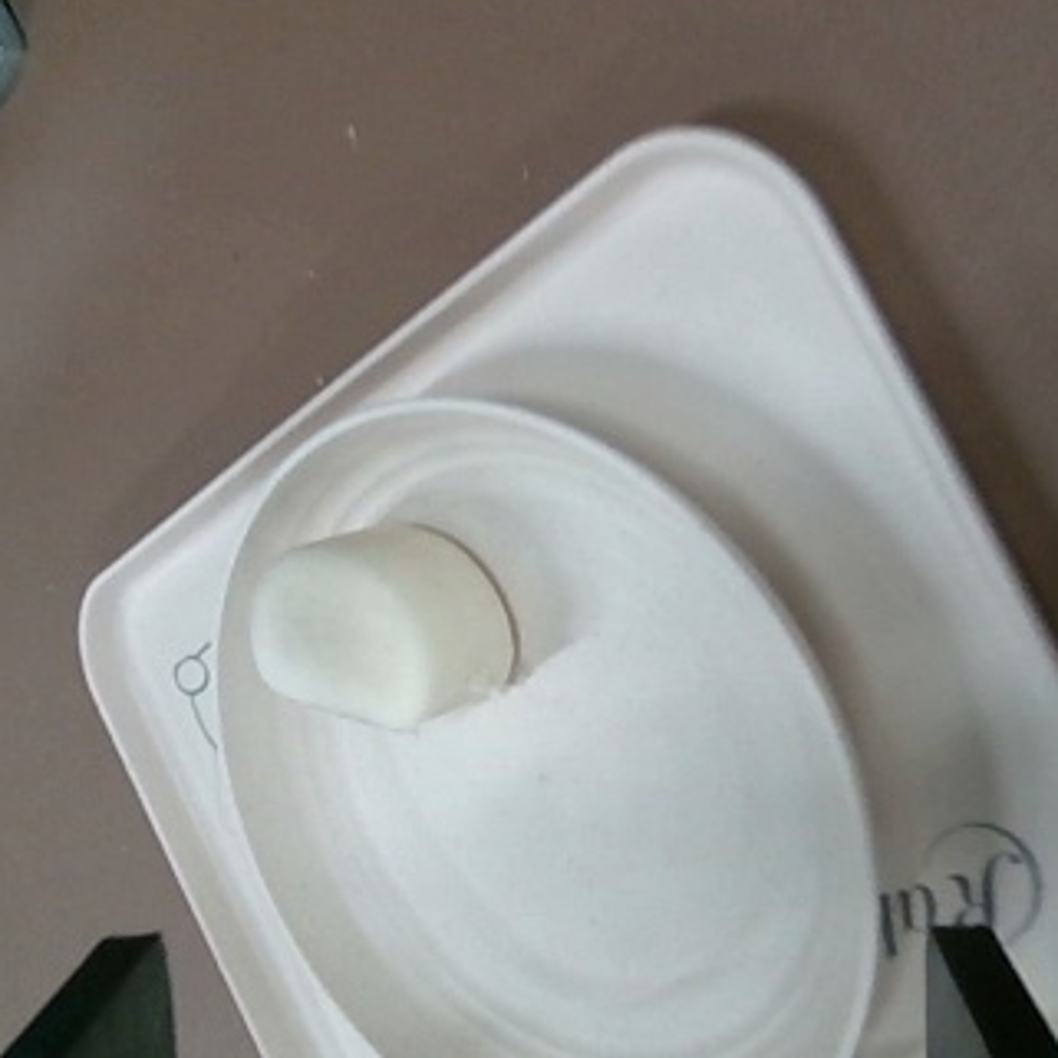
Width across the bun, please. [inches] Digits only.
2.5

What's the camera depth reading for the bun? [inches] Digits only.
11.6

